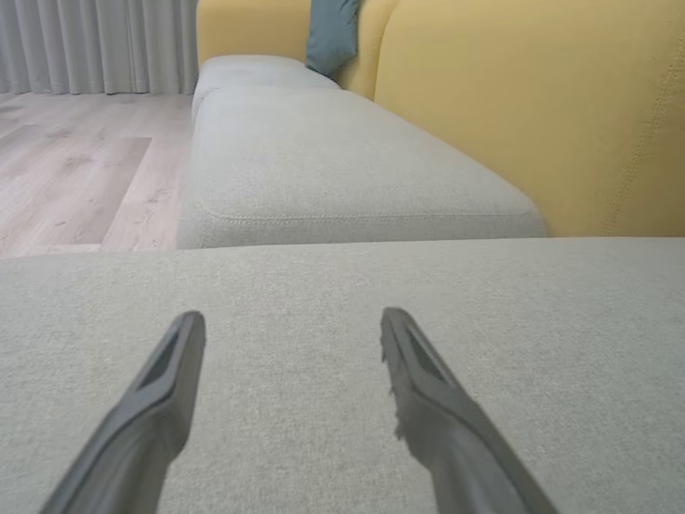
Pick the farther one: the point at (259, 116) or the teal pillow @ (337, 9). the teal pillow @ (337, 9)
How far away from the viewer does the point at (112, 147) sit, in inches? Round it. 80 in
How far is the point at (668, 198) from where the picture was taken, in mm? 682 mm
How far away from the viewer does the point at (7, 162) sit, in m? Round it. 1.74 m
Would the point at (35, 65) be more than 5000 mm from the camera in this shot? no
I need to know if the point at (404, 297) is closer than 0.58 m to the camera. yes
